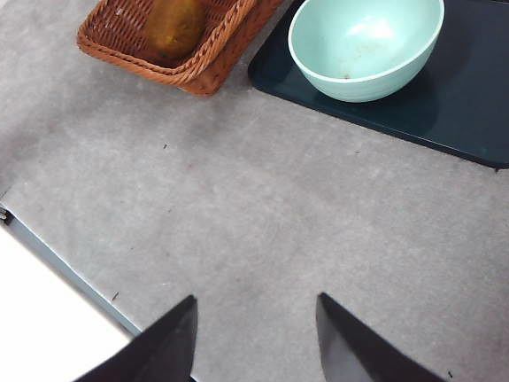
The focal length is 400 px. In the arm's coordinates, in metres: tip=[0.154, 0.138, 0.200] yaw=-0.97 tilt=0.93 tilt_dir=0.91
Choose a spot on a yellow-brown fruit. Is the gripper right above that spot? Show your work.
Yellow-brown fruit: pixel (174, 27)
Going straight down, the gripper lands at: (354, 374)
Error right in the picture ≈ -0.138 m
Error up in the picture ≈ 0.333 m
Picture right, in the arm's axes = (cos(yaw), sin(yaw)) = (cos(-0.97), sin(-0.97)) = (0.565, -0.825)
Picture up, in the arm's axes = (-sin(yaw), cos(yaw)) = (0.825, 0.565)
Move = error right × picture right + error up × picture up = -0.138 × (0.565, -0.825) + 0.333 × (0.825, 0.565) = (0.197, 0.302) m
Goal = tip + move = (0.154, 0.138) + (0.197, 0.302) = (0.351, 0.440) m
Length of the move = √(0.197² + 0.302²) = 0.361 m
Lined up (within 0.02 m)? 0.361 ≥ 0.02, so no
